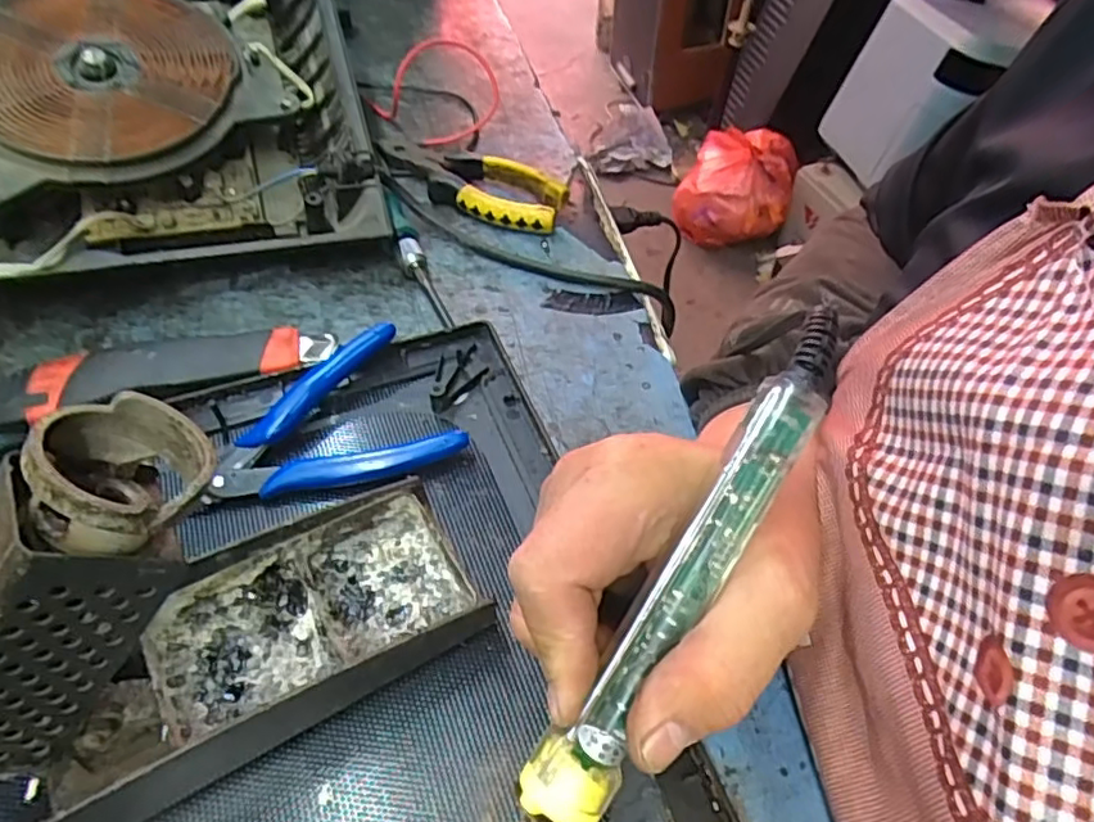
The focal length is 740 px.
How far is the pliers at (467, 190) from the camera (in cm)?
47.4
